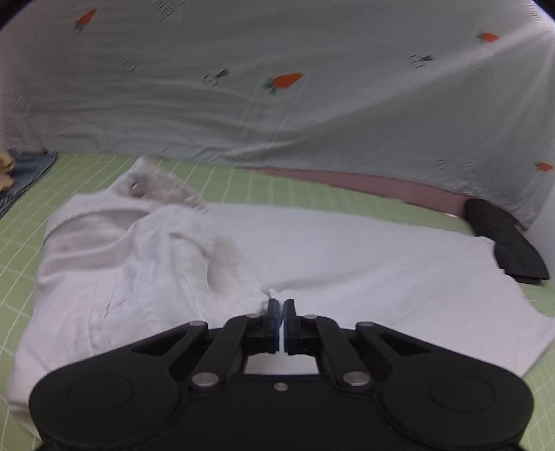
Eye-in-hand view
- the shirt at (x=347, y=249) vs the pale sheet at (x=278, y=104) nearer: the shirt
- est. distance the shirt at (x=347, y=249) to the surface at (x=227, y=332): 268 millimetres
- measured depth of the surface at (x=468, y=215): 589 millimetres
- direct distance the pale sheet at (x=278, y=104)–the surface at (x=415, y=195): 400 millimetres
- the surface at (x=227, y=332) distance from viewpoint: 83 millimetres
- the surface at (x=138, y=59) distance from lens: 378 millimetres
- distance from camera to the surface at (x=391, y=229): 400 millimetres
